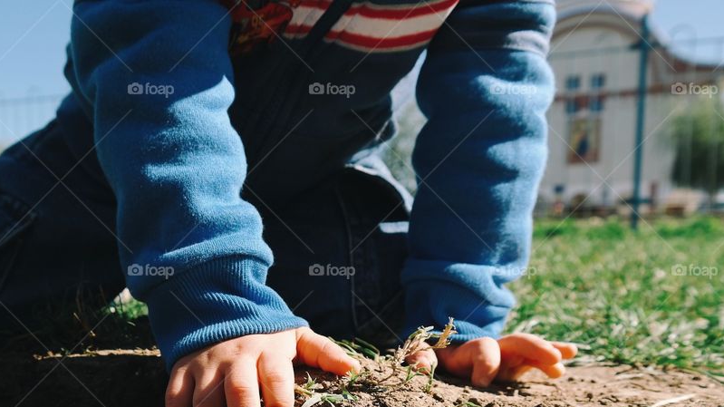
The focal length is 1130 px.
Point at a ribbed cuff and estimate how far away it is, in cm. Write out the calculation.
Location: (216, 307)
Endpoints: (150, 320), (277, 295)
Span in the image = sqrt((277 - 150)**2 + (320 - 295)**2) = 129 px
True span ~ 6.7 cm
Depth = focal length * true span / span in the image = 1130 * 6.7 / 129 = 58.7 cm
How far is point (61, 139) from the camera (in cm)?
81.2
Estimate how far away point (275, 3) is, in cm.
69.3
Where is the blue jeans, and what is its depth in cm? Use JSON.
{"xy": [78, 266], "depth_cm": 81.7}
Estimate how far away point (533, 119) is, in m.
0.734
